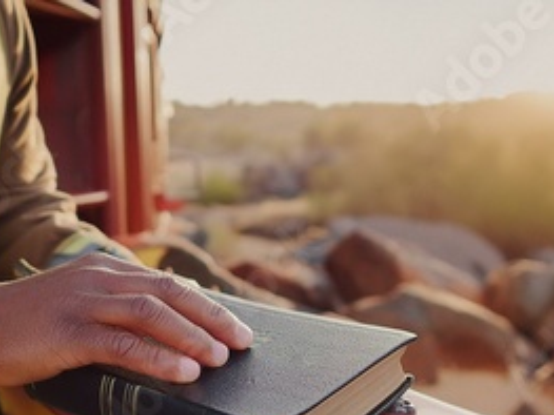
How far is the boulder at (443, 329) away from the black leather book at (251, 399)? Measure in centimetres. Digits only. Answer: 251.3
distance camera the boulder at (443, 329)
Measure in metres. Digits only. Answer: 2.973
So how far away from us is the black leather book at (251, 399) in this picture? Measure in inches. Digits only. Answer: 21.7
